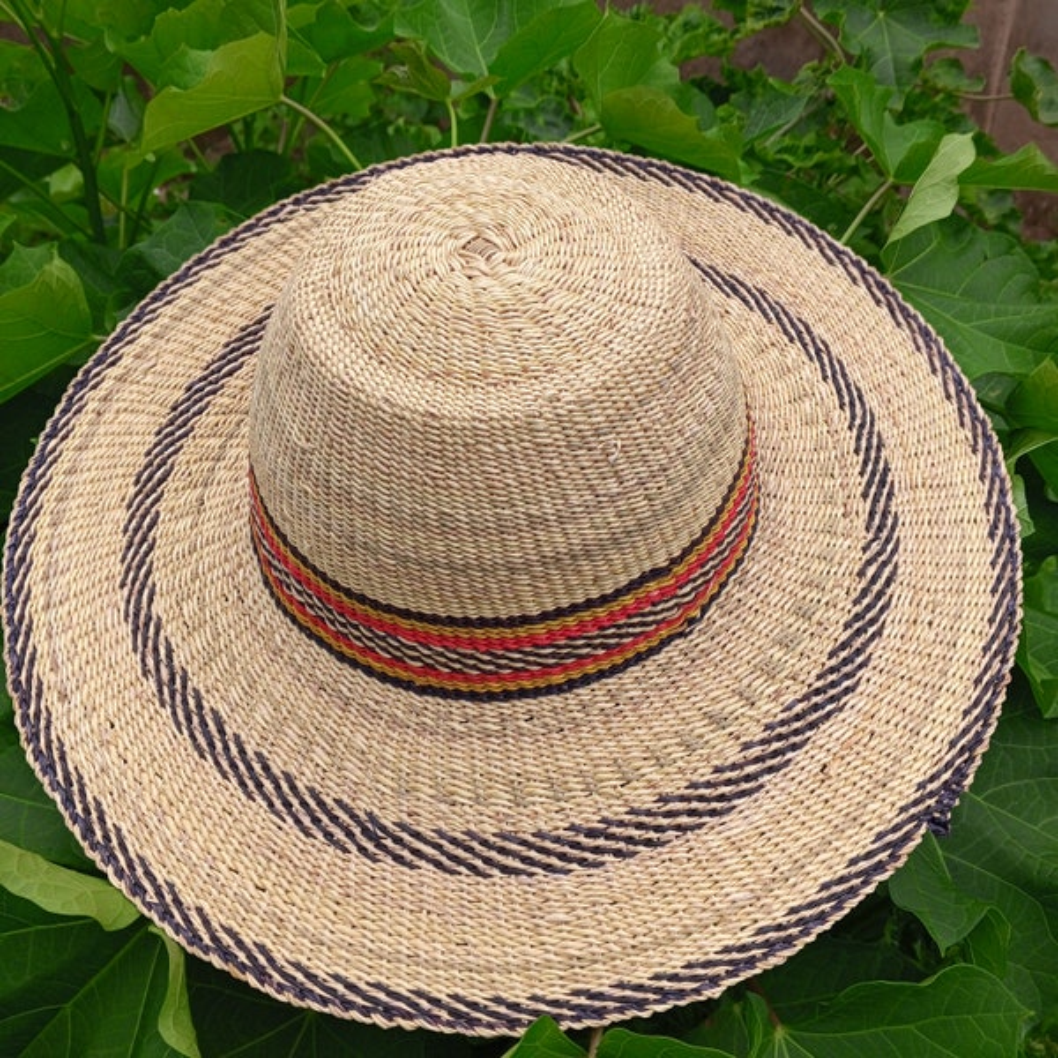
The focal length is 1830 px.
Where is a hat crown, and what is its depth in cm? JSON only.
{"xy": [494, 394], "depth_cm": 65.9}
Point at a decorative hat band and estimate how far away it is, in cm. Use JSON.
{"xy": [512, 637], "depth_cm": 69.8}
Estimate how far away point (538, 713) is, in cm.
71.7
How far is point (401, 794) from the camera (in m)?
0.719
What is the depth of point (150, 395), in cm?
81.5
